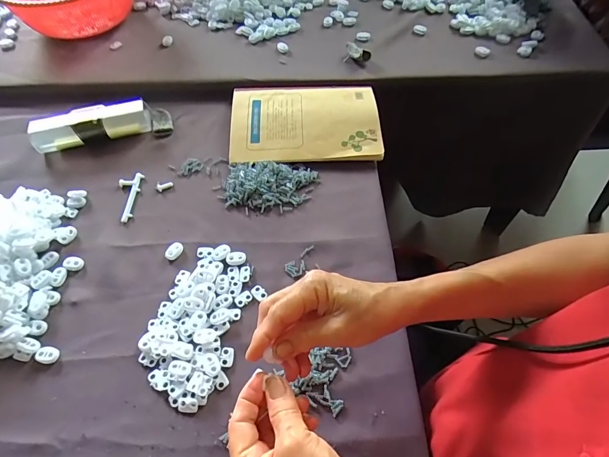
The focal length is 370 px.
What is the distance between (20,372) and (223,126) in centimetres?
37.4

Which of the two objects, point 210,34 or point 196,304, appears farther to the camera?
point 210,34

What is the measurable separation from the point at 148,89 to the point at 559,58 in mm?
662

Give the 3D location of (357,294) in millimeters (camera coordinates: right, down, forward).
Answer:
(41, 50, 285)

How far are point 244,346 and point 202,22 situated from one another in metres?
0.587

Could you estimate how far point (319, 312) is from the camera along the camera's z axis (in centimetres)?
29.2

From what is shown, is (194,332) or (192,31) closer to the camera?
(194,332)

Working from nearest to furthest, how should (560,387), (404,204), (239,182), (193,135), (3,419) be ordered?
(560,387) < (3,419) < (239,182) < (193,135) < (404,204)

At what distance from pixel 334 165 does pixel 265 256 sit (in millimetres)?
164

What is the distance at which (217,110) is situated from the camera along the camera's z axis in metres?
0.564

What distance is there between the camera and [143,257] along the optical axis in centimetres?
43.8

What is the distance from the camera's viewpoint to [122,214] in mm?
469

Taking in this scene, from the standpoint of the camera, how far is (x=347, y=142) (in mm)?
514

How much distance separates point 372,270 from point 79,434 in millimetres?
330

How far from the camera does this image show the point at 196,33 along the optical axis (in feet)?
2.185

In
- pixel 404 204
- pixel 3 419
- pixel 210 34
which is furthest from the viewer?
pixel 404 204

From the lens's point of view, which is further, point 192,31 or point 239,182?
point 192,31

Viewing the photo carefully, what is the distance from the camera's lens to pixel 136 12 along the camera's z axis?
691mm

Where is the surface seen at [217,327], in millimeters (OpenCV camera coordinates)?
(-90, 103, 386)

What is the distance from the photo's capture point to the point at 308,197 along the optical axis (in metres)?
0.480

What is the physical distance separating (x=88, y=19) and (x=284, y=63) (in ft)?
1.203

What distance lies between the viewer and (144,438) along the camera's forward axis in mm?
340

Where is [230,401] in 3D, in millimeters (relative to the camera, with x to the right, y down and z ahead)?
(-70, 164, 353)
